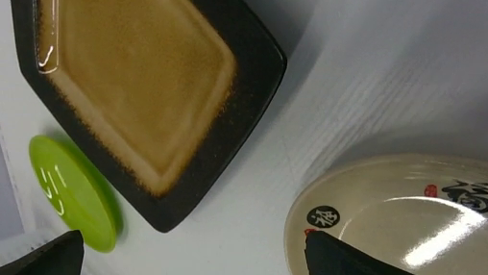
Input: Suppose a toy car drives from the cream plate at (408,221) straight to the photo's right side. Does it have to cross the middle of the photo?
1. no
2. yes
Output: 1
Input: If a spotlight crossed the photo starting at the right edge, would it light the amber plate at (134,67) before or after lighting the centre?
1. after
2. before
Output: 1
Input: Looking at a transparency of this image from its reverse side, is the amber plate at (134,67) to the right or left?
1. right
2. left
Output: 1
